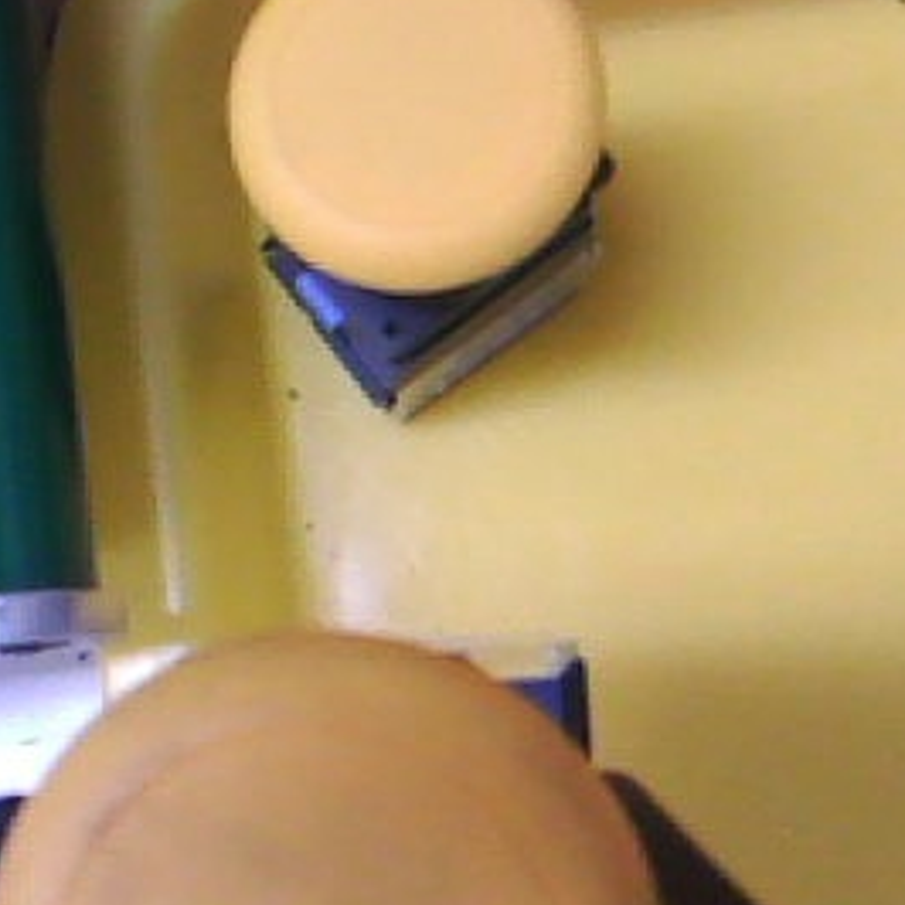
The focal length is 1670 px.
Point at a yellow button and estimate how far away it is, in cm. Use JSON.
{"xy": [416, 73], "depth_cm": 17.3}
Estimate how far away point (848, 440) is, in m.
0.237
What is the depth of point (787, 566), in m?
0.235
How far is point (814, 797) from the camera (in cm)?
23.0
